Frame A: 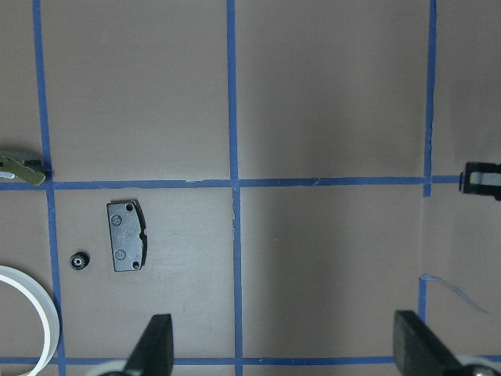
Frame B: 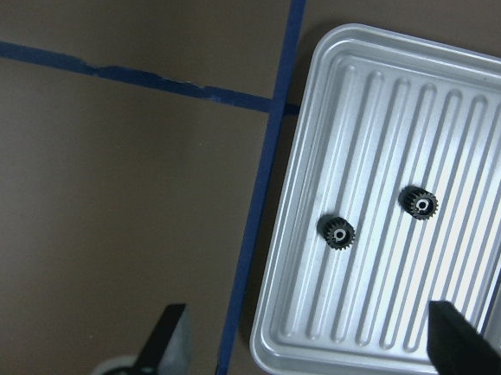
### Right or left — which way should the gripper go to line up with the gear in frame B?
right

